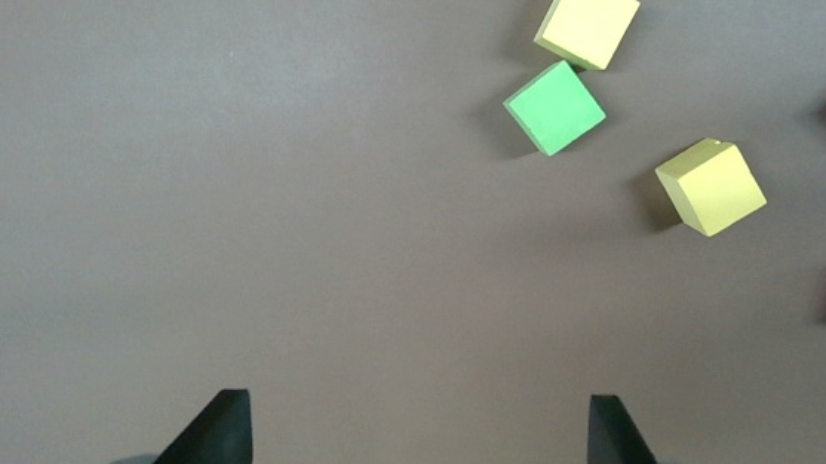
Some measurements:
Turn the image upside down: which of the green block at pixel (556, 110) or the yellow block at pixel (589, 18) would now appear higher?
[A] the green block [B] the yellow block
A
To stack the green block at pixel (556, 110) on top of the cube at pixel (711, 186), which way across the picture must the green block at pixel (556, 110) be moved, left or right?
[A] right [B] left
A
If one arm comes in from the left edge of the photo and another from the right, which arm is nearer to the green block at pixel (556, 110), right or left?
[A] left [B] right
B
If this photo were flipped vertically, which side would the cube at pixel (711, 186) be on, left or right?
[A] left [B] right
B
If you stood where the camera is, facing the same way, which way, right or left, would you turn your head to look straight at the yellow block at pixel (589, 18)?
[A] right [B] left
A
